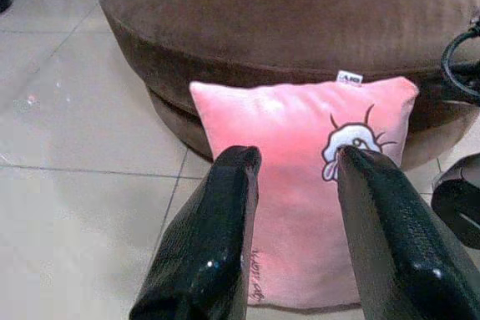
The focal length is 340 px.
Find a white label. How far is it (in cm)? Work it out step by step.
Position in the image: (349, 78)
Edges: (337, 75), (361, 81)
Size in the image = √((361 − 337)² + (81 − 75)²) = 25 px
Actual size ≈ 3.0 cm
Depth = focal length × actual size ÷ size in the image = 340 × 3.0 ÷ 25 = 40.8 cm
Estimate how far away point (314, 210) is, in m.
0.41
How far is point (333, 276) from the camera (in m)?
0.47
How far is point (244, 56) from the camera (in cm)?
45.2
